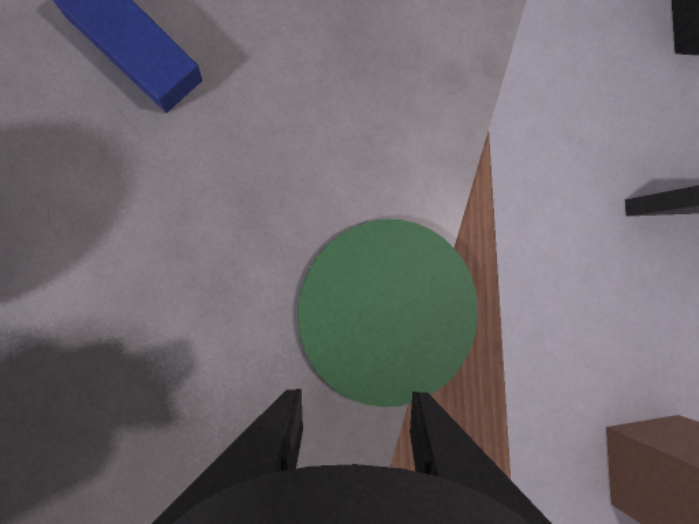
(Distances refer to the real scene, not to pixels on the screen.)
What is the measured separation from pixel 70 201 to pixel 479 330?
8.28 inches

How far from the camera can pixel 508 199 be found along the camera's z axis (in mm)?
1209

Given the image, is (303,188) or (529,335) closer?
(303,188)

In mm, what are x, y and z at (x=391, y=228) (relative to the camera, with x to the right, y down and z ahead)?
(21, -17, 217)

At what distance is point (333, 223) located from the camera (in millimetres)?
215

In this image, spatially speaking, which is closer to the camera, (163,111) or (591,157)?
(163,111)

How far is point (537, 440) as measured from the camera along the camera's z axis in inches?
47.70

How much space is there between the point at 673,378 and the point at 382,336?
1.514 m

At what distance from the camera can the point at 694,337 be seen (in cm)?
133.8

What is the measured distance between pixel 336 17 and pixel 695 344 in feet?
5.291

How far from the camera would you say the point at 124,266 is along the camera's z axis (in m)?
0.194

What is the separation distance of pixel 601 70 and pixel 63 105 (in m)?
1.499

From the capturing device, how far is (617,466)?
4.013 feet

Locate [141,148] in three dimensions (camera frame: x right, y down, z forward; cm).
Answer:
(-9.6, -5.2, 19.6)

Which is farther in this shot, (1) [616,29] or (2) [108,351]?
(1) [616,29]

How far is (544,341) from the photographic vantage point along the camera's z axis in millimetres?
1223

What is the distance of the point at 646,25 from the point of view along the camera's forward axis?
52.17 inches
